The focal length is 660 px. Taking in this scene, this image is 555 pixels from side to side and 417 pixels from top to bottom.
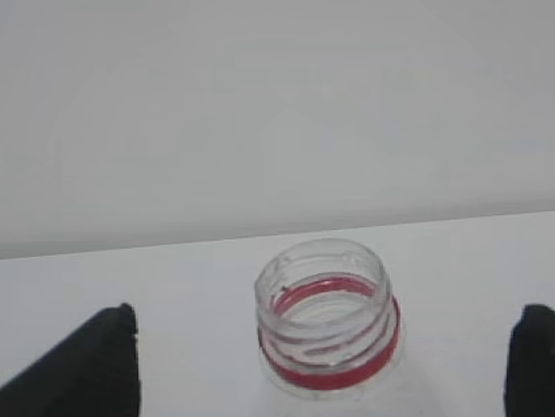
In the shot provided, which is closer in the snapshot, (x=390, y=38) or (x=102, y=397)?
(x=102, y=397)

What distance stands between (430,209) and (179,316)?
20.7cm

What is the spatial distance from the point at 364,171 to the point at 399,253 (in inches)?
2.83

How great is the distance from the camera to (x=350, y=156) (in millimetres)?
488

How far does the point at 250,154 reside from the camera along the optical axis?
49.5cm

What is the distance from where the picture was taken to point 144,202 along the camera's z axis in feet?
1.749

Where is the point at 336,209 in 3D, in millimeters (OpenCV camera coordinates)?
(47, 1, 518)

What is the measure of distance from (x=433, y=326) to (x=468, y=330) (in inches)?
0.82

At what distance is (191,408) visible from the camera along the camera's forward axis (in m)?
0.387

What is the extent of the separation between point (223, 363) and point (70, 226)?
21.5 centimetres

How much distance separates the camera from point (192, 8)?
0.432 metres

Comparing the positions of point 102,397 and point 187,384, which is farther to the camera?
point 187,384

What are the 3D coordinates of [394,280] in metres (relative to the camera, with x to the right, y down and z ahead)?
(0.078, 0.048, 0.439)

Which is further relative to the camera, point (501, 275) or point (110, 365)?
point (501, 275)

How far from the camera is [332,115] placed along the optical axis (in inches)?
18.43

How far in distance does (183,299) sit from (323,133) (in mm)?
154

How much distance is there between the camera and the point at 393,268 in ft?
1.475

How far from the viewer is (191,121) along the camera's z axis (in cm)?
48.3

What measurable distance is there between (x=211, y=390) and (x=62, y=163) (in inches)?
8.91

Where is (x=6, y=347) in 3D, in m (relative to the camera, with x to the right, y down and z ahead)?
(-0.183, 0.094, 0.468)

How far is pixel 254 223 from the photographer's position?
53.5 cm
